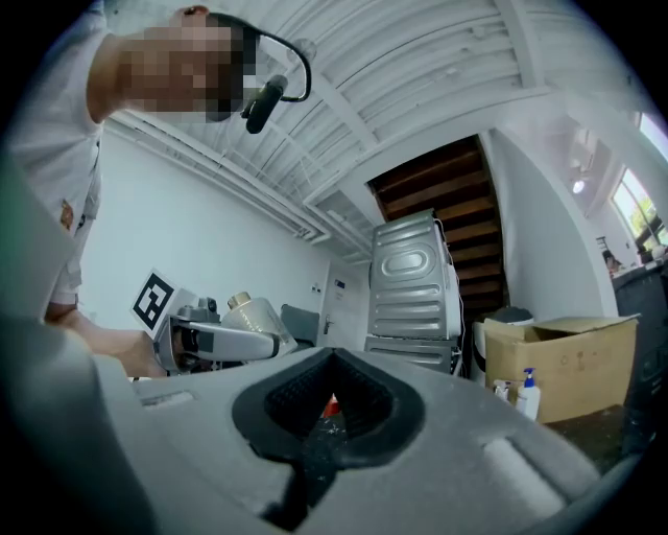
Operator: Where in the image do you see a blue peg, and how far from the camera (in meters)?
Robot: This photo doesn't show any blue peg.
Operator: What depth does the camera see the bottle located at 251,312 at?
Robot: Approx. 0.16 metres
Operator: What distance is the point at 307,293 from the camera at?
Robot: Approx. 2.50 metres
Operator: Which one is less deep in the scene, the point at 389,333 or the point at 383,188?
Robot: The point at 389,333
